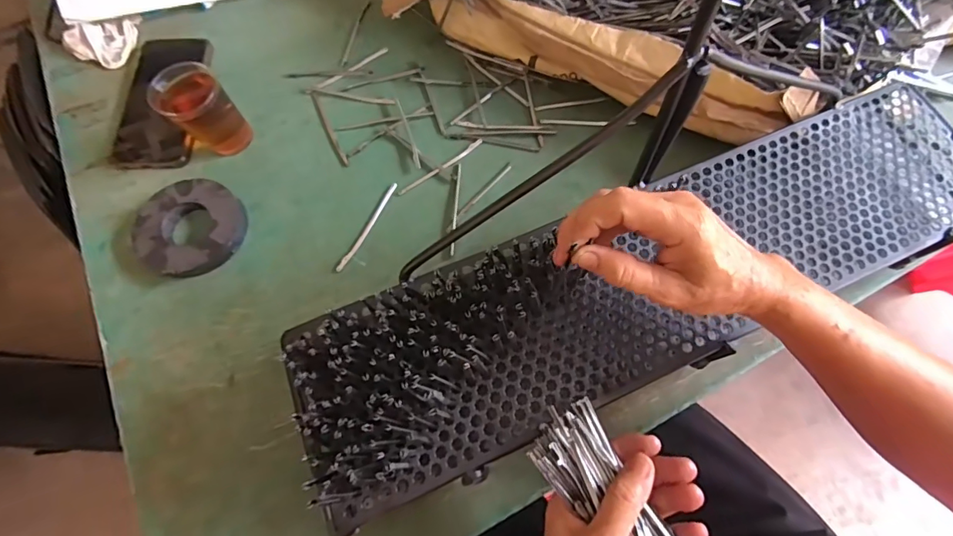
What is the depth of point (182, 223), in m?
0.445
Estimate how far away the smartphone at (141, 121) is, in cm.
50.7
